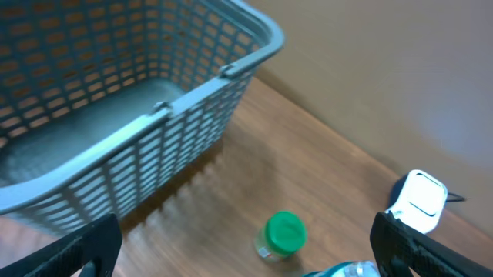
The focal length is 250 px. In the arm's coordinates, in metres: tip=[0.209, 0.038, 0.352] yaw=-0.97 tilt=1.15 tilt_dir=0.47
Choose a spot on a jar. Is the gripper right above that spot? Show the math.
Jar: at (280, 241)
Where the gripper would land: below the picture
Offset right in the picture: about 0.137 m
Offset up in the picture: about 0.085 m
Picture right, in the arm's axes = (cos(yaw), sin(yaw)) = (cos(-0.97), sin(-0.97)) = (0.565, -0.825)
Picture up, in the arm's axes = (-sin(yaw), cos(yaw)) = (0.825, 0.565)
Move = offset right * picture right + offset up * picture up = 0.137 * (0.565, -0.825) + 0.085 * (0.825, 0.565) = (0.148, -0.065) m
Target = tip + move = (0.209, 0.038) + (0.148, -0.065) = (0.357, -0.027) m
Length of the move = sqrt(0.148^2 + (-0.065)^2) = 0.162 m
Lined up (within 0.02 m)? 0.162 >= 0.02, so no
